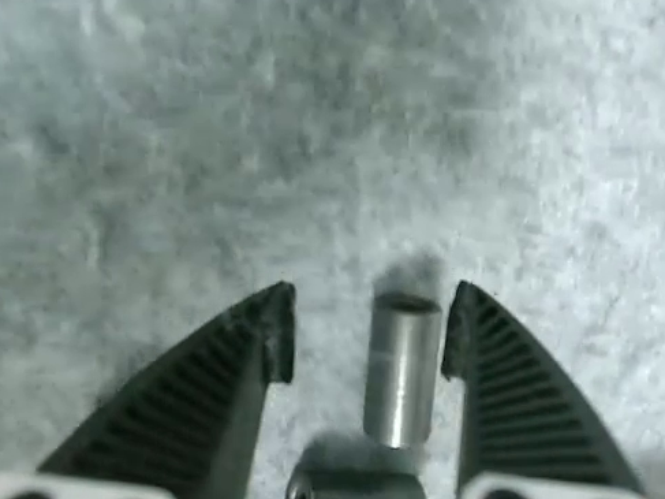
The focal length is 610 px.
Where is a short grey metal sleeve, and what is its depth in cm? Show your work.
Position in the image: (406, 321)
Edges: (396, 447), (408, 296)
Apparent span = sqrt((408 - 396)**2 + (447 - 296)**2) = 151 px
True span ~ 3.7 cm
Distance = focal length * true span / apparent span = 610 * 3.7 / 151 = 14.9 cm
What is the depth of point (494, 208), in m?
0.175
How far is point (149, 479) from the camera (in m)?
0.079
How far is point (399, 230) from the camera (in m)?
0.164
